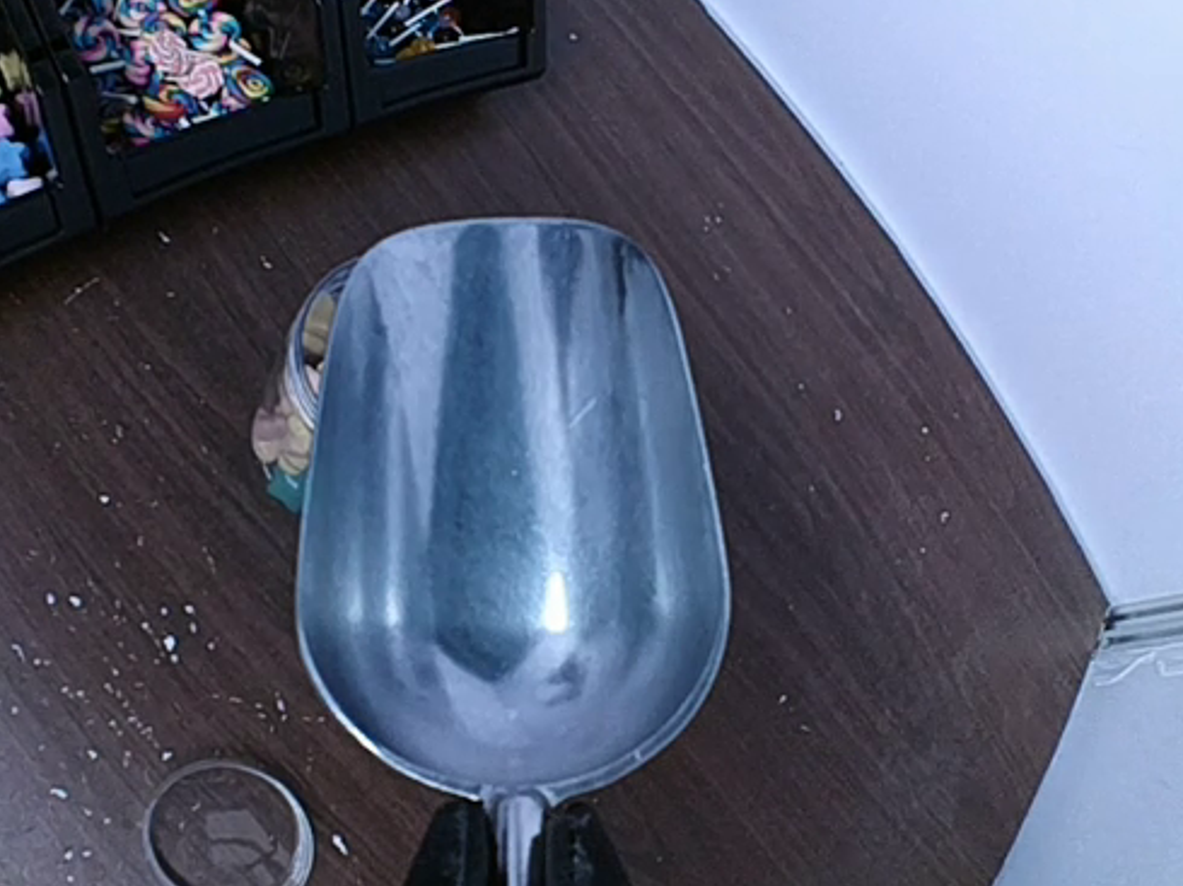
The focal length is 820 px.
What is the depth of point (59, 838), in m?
0.246
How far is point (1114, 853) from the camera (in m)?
0.403
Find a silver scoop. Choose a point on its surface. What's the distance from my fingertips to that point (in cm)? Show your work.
Where the fingertips would meet: pixel (518, 836), depth: about 9.2 cm
Silver scoop: pixel (517, 570), depth: about 12.5 cm
Ahead = object depth - fingertip depth = 12.5 - 9.2 = 3.3 cm
Right of the fingertips: about 0.0 cm
Down from the fingertips: about -2.8 cm
Total distance = sqrt(ahead^2 + right^2 + down^2) = sqrt(3.3^2 + 0.0^2 + (-2.8)^2) = 4.3 cm
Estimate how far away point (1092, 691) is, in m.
0.516
